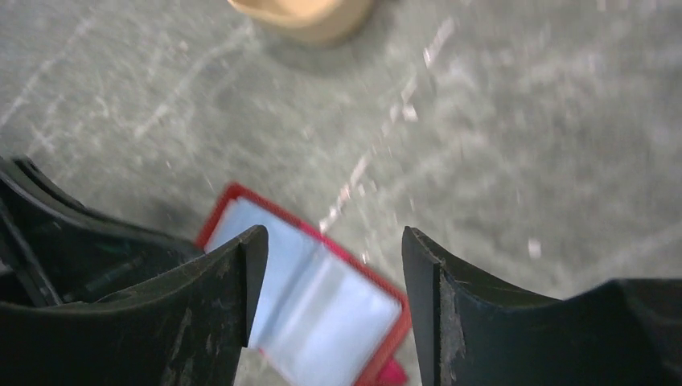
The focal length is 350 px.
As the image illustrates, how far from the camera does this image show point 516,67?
210mm

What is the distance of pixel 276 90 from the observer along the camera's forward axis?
0.265m

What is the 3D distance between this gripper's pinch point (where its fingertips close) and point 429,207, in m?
0.097

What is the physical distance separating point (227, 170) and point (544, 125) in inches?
8.90

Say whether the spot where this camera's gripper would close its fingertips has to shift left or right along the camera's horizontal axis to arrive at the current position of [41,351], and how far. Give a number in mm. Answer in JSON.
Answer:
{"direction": "left", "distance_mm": 34}

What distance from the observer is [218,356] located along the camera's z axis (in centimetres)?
9.4

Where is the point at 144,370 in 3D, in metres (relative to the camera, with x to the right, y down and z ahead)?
(-0.036, 0.032, 0.062)

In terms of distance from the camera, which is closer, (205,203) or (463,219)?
(463,219)

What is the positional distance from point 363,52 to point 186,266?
194mm

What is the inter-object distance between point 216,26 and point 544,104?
0.253 metres

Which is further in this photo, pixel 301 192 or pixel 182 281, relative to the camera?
pixel 301 192

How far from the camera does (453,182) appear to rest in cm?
22.1

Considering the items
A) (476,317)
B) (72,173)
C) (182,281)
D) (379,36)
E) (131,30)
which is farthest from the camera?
(72,173)

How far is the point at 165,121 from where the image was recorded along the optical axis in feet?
0.991

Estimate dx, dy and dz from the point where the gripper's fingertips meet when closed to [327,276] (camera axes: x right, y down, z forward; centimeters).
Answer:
(-0.8, 4.1, 9.8)

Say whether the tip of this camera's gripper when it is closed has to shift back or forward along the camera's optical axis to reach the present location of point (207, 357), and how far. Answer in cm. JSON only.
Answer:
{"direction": "back", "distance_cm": 6.2}

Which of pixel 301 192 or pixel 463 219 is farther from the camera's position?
pixel 301 192

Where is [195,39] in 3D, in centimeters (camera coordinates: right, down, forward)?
(-12.9, -12.9, 29.3)

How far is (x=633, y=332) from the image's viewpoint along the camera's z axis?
0.109ft

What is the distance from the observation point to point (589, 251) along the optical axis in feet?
0.641

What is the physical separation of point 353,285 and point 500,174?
0.120 meters

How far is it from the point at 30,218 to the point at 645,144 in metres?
0.328

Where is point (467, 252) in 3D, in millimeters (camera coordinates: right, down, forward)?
(75, 38, 217)

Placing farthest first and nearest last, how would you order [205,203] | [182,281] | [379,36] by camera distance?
[205,203], [379,36], [182,281]

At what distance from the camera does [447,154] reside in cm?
22.2

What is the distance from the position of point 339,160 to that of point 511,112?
0.114 metres

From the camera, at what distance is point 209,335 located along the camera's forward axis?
8.9 centimetres
